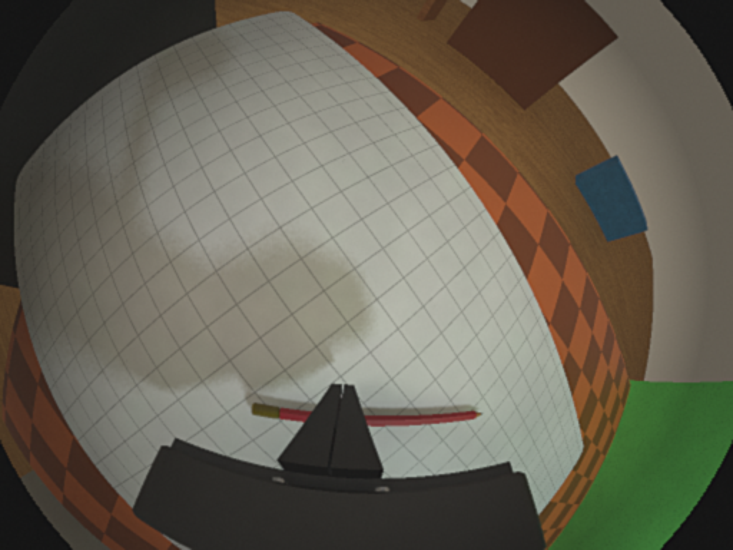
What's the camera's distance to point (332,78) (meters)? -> 0.155 m
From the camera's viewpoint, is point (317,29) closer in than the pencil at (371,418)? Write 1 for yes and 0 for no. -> 0
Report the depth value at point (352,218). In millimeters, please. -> 141 mm
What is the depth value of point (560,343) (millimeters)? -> 185 mm
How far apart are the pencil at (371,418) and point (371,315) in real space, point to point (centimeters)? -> 5.8 cm
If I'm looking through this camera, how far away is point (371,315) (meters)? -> 0.135 m
